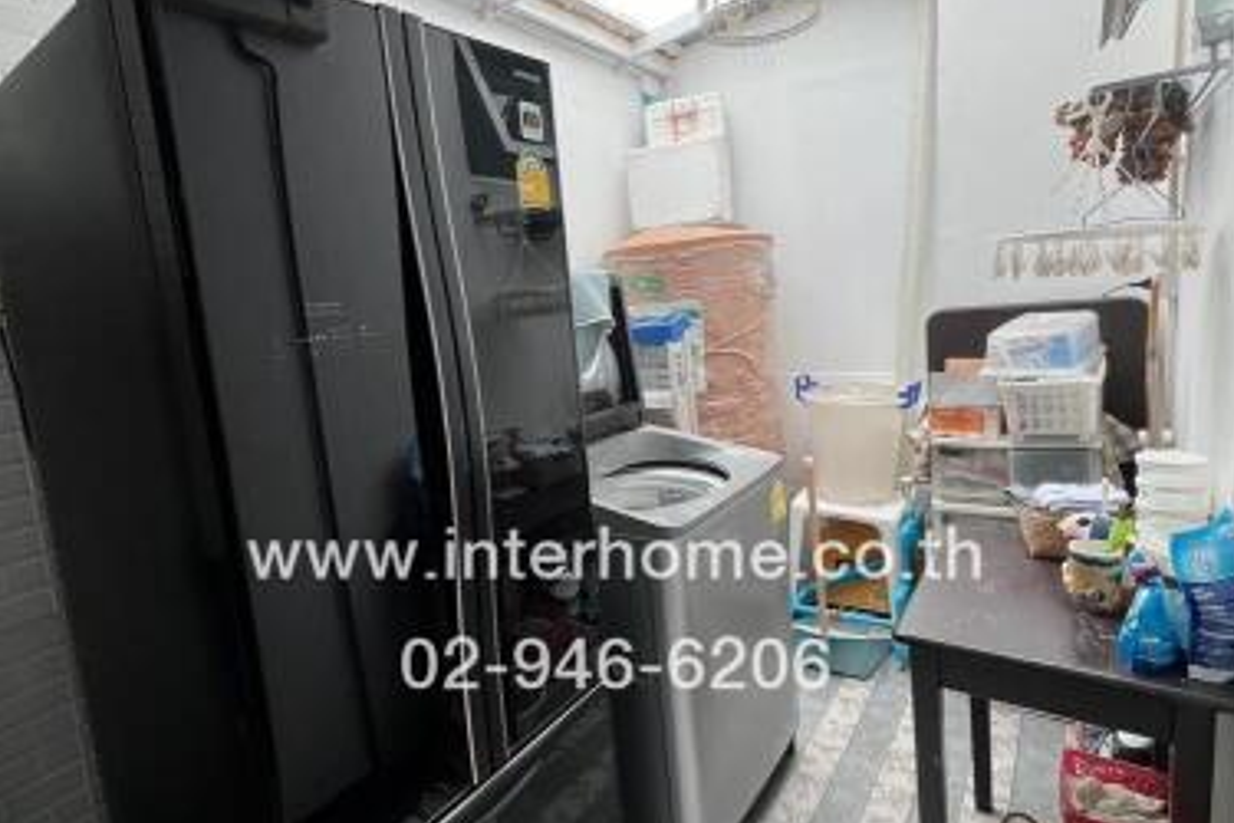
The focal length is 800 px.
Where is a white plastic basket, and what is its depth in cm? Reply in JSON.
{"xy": [1054, 406], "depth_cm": 187.5}
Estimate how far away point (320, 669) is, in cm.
113.8
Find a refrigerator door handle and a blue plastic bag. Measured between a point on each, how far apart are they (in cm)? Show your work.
Refrigerator door handle: pixel (445, 416), depth ≈ 123.0 cm
Blue plastic bag: pixel (1215, 597), depth ≈ 114.5 cm
Offset across the image ≈ 113.8 cm
Depth offset = 123.0 − 114.5 = 8.5 cm
Total distance = √(offset across the image² + depth offset²) = √(113.8² + 8.5²) = 114.1 cm
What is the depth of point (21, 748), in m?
1.548
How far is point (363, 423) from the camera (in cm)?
117.3
